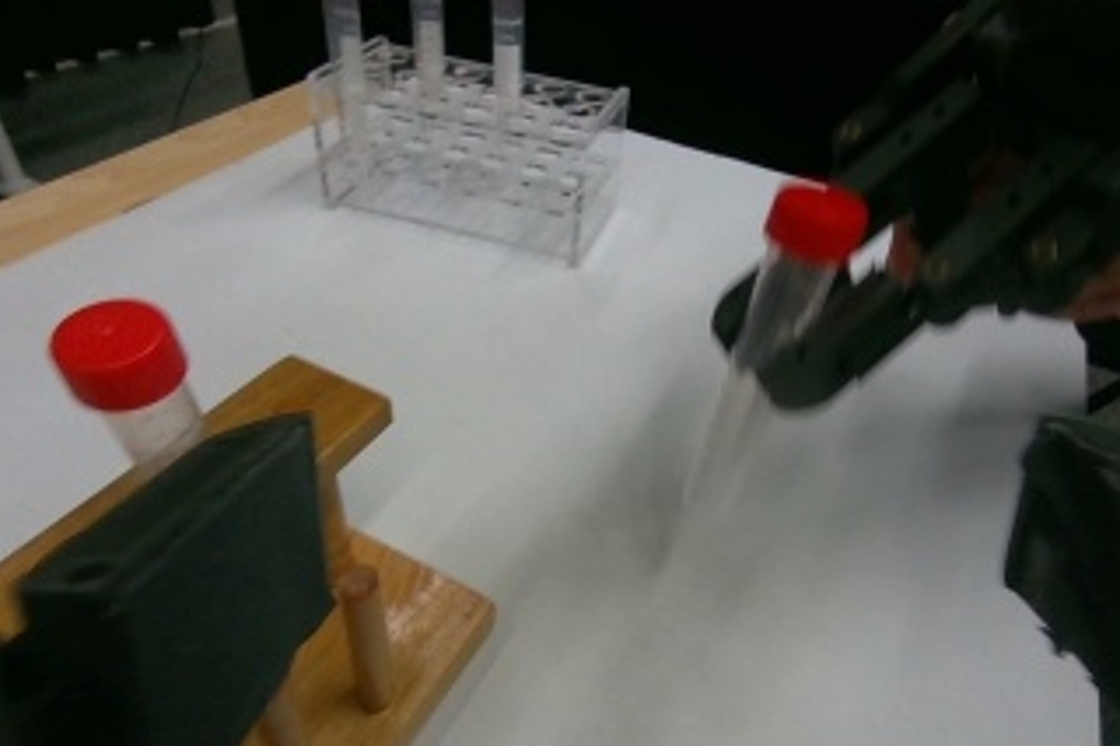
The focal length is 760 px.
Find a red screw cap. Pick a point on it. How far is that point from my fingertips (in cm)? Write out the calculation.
Where the fingertips would meet: pixel (659, 472), depth ≈ 11.4 cm
Red screw cap: pixel (113, 341), depth ≈ 13.8 cm
Ahead = object depth - fingertip depth = 13.8 - 11.4 = 2.4 cm
Right of the fingertips ≈ -9.8 cm
Down from the fingertips ≈ -2.2 cm
Distance = √(ahead² + right² + down²) = √(2.4² + (-9.8)² + (-2.2)²) = 10.3 cm
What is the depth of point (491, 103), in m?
0.398
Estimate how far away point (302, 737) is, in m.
0.171
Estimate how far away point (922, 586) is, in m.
0.280
